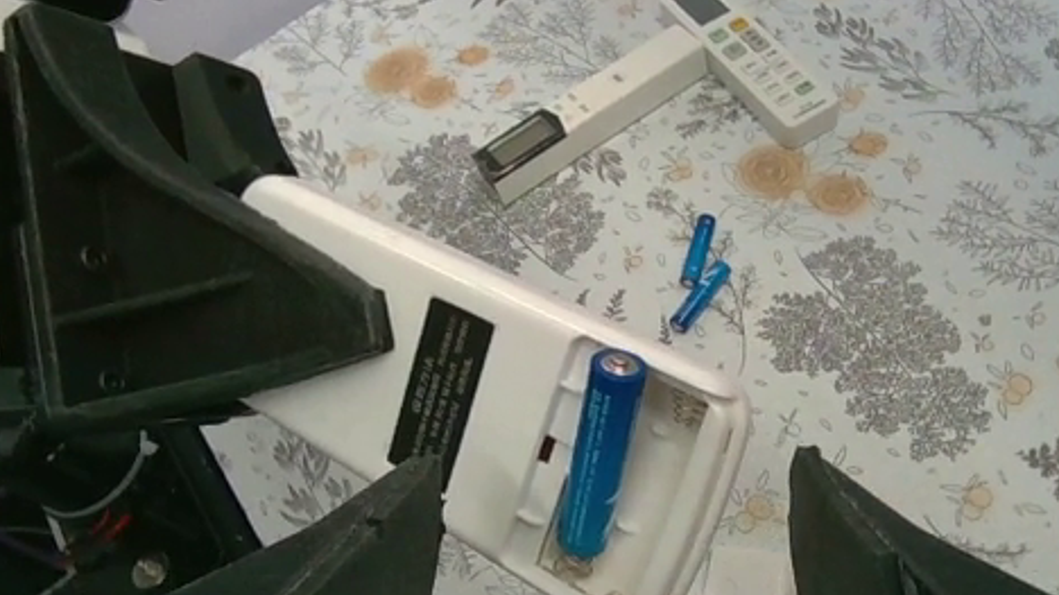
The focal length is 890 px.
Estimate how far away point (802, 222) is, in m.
0.475
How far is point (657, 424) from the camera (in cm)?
16.3
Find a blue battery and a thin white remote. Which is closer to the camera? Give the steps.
Blue battery: pixel (614, 374), depth ~ 15.3 cm
Thin white remote: pixel (790, 102), depth ~ 49.4 cm
Compare the depths: 15.3 < 49.4
Answer: blue battery
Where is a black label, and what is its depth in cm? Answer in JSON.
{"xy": [453, 347], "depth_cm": 17.7}
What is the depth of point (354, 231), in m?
0.188
